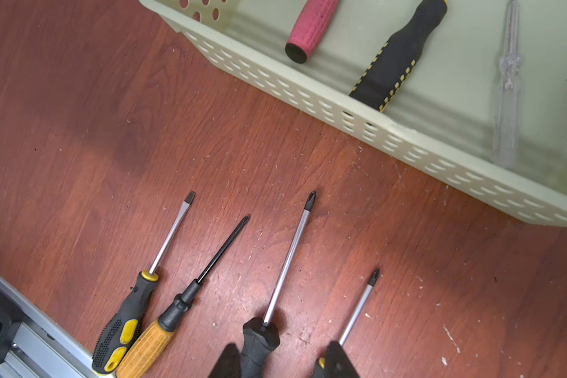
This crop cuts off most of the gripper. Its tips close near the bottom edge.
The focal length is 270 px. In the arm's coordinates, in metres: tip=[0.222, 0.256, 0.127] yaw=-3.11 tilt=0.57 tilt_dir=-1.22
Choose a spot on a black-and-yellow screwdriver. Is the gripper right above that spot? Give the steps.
Black-and-yellow screwdriver: at (398, 56)
Going straight down, the gripper lands at: (319, 288)
Gap right in the picture ≈ 0.056 m
Gap up in the picture ≈ 0.148 m
Picture right, in the arm's axes = (cos(yaw), sin(yaw)) = (cos(-3.11), sin(-3.11)) = (-1.000, -0.032)
Picture up, in the arm's axes = (-sin(yaw), cos(yaw)) = (0.032, -1.000)
Move = gap right × picture right + gap up × picture up = 0.056 × (-1.000, -0.032) + 0.148 × (0.032, -1.000) = (-0.051, -0.150) m
New position = tip + move = (0.222, 0.256) + (-0.051, -0.150) = (0.171, 0.106) m
Distance to move = √((-0.051)² + (-0.150)²) = 0.158 m
Lined up (within 0.02 m)? 0.158 ≥ 0.02, so no
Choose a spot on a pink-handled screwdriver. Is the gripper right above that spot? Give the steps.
Pink-handled screwdriver: at (313, 13)
Going straight down, the gripper lands at: (319, 288)
Gap right in the picture ≈ -0.001 m
Gap up in the picture ≈ 0.186 m
Picture right, in the arm's axes = (cos(yaw), sin(yaw)) = (cos(-3.11), sin(-3.11)) = (-1.000, -0.032)
Picture up, in the arm's axes = (-sin(yaw), cos(yaw)) = (0.032, -1.000)
Move = gap right × picture right + gap up × picture up = -0.001 × (-1.000, -0.032) + 0.186 × (0.032, -1.000) = (0.007, -0.186) m
New position = tip + move = (0.222, 0.256) + (0.007, -0.186) = (0.229, 0.070) m
Distance to move = √(0.007² + (-0.186)²) = 0.186 m
Lined up (within 0.02 m)? 0.186 ≥ 0.02, so no
